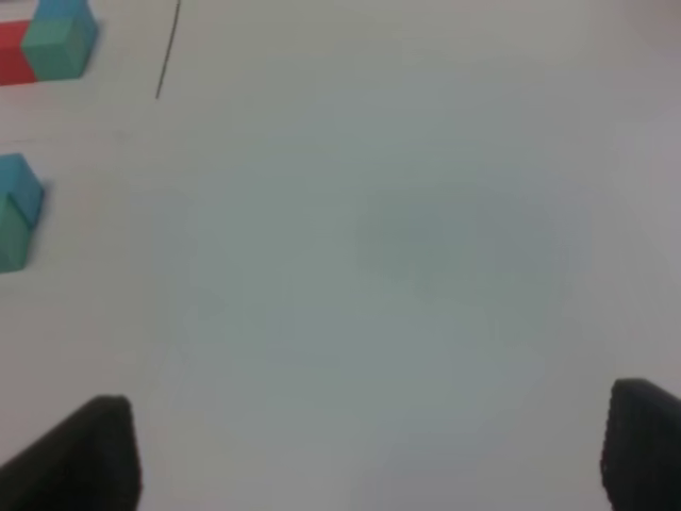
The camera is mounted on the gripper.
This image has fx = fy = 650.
the blue cube at (19,185) distance from lens = 0.462 metres.
point (634,374) depth from viewpoint = 0.370 metres.
point (553,48) range from camera = 0.561 metres.
viewer distance to point (229,64) = 0.579 metres.
point (163,187) z distance from camera = 0.489 metres.
direct distance point (553,48)–the blue cube at (19,185) = 0.440 metres.
measured depth of point (379,379) = 0.379 metres.
point (311,174) z distance from camera = 0.488 metres.
